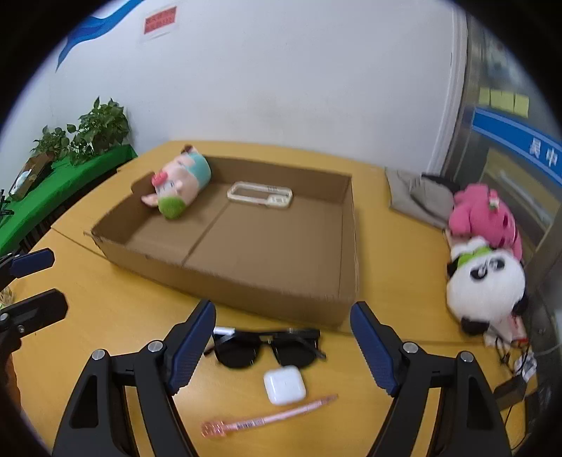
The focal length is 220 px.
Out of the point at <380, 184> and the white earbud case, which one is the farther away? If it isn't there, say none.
the point at <380, 184>
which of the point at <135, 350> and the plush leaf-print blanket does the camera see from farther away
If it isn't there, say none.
none
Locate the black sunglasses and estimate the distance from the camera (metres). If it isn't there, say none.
<296, 351>, 0.25 m
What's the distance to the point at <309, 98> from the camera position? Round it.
roughly 0.74 m
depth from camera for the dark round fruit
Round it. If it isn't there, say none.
none
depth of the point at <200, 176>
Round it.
roughly 0.46 m
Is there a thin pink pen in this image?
yes
